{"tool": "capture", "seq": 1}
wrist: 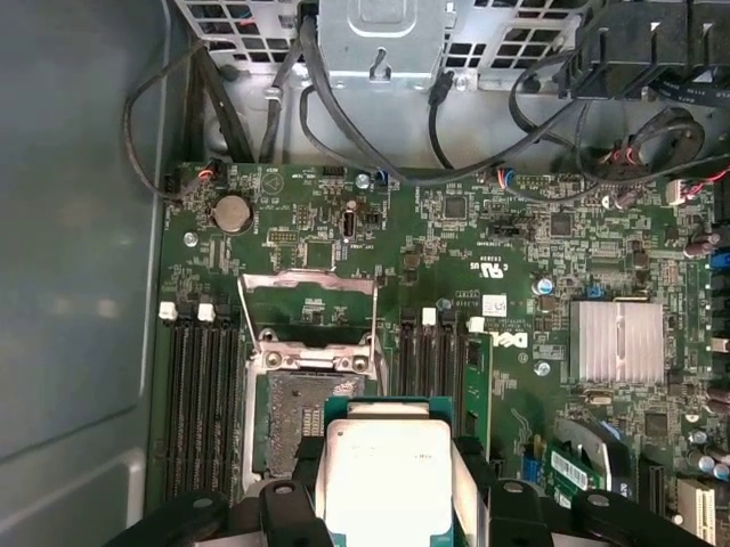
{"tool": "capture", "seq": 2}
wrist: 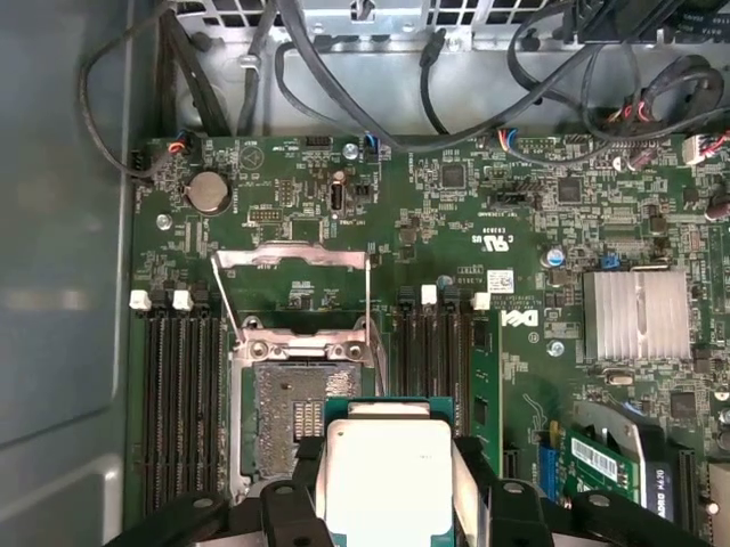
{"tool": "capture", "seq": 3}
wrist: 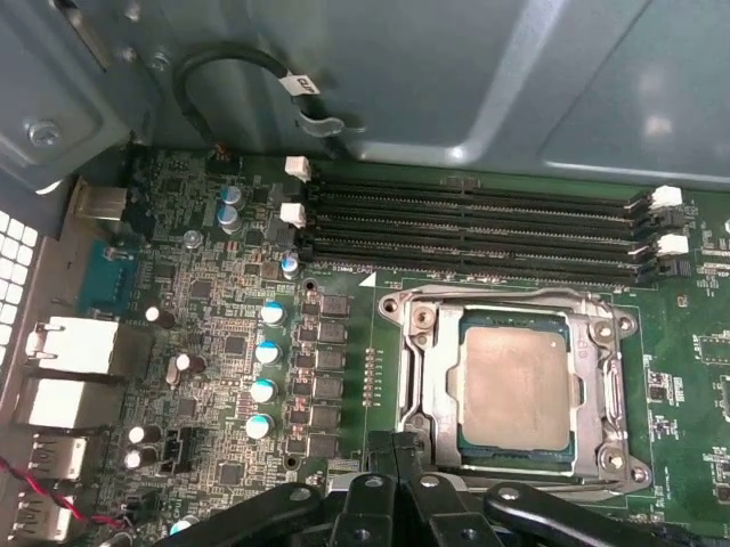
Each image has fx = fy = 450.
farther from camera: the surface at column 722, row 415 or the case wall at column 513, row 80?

The surface at column 722, row 415.

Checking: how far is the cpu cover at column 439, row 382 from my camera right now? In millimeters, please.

About 165 millimetres.

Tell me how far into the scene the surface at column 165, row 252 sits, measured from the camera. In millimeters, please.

About 182 millimetres.

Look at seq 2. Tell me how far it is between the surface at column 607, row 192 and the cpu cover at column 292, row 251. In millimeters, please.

About 161 millimetres.

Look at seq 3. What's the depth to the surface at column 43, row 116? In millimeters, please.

About 118 millimetres.

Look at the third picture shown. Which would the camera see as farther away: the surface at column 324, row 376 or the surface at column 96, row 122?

The surface at column 324, row 376.

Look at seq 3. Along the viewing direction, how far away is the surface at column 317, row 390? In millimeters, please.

About 163 millimetres.

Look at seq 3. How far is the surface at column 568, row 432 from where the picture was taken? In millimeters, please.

About 161 millimetres.

